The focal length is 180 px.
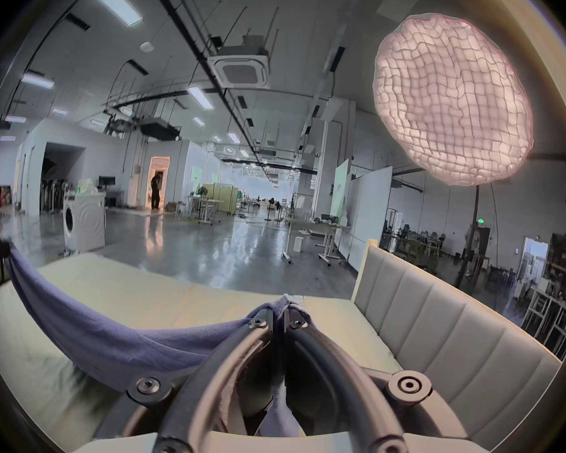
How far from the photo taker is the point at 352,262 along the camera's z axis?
3225mm

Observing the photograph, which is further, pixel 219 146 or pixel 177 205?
pixel 219 146

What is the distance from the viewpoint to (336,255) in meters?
3.934

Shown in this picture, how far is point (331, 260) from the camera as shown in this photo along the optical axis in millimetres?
3593

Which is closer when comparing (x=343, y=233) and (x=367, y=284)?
(x=367, y=284)

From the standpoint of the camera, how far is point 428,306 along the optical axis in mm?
443

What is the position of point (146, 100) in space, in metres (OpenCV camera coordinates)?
(-3.967, -3.784, 3.491)

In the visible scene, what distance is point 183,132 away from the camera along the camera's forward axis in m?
6.359

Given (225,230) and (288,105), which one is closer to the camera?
(225,230)

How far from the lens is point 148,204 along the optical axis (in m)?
6.214

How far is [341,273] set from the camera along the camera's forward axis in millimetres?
2915

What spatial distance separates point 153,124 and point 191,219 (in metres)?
3.860

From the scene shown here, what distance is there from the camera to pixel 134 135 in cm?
512.9

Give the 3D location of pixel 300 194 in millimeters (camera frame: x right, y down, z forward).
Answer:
(675, -1227, 6953)

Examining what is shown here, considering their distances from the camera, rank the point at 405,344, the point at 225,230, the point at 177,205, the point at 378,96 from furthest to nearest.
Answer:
the point at 177,205 → the point at 225,230 → the point at 378,96 → the point at 405,344

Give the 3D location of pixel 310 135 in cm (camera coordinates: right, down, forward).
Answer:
(111.9, -366.7, 672.4)

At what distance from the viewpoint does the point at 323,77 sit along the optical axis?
342.8 centimetres

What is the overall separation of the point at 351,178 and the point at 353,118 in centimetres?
312.7

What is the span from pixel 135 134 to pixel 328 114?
7.230 metres

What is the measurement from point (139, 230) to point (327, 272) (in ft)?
13.782

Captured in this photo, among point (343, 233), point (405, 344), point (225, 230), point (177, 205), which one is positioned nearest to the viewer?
point (405, 344)

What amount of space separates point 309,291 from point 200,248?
2.115 metres

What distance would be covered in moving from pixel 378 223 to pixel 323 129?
16.960 feet
